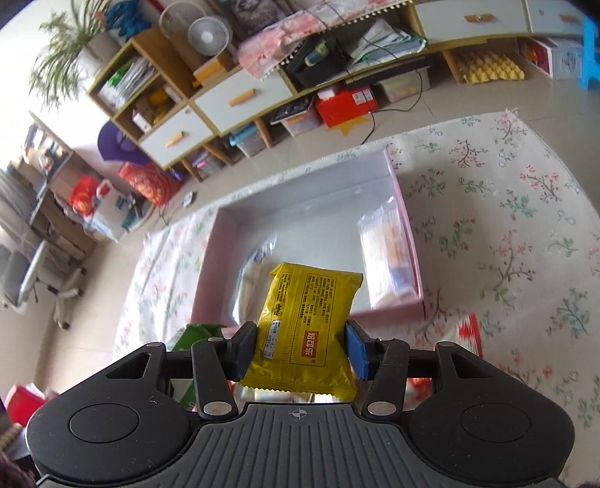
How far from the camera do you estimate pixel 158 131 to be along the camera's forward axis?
106.2 cm

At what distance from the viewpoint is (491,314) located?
0.199 m

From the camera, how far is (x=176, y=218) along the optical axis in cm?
130.2

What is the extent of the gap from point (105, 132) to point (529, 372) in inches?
65.68

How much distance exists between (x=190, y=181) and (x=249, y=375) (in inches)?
59.77

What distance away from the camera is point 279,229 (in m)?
0.378

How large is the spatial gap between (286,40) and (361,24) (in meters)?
0.288

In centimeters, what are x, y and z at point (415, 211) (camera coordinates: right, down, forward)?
(12.9, -5.4, 29.3)

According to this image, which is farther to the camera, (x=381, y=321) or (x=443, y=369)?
(x=381, y=321)

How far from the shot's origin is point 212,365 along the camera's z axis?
76mm

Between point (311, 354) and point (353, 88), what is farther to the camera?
point (353, 88)

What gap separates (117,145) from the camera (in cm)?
113.4

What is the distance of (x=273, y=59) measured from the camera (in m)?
0.802

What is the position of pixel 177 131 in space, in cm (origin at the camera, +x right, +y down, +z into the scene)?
(-54.8, -56.7, 107.0)

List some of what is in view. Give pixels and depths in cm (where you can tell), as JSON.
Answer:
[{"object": "yellow snack pack", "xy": [306, 330], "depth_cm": 13.3}, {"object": "red-and-white packet", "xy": [471, 334], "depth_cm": 15.9}, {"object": "clear bag", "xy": [388, 255]}]

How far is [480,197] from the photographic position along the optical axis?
257 millimetres

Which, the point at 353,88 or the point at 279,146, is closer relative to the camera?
the point at 353,88

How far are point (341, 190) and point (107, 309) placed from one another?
154.8cm
